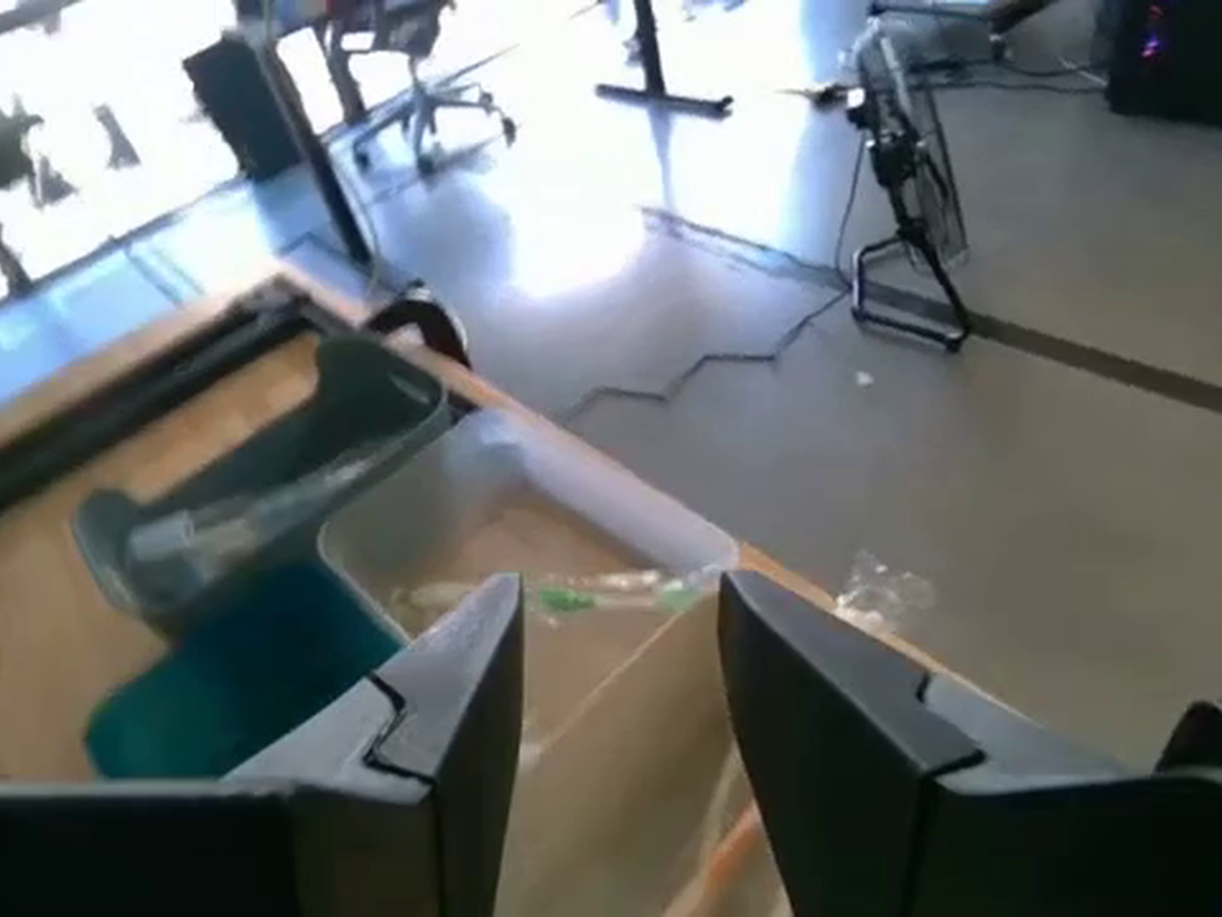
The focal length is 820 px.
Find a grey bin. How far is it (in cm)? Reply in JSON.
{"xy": [378, 403], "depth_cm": 54.2}
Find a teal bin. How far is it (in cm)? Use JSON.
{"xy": [288, 648], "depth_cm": 42.9}
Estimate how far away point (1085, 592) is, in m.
1.295
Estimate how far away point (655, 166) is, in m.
2.811
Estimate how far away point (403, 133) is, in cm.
356.0
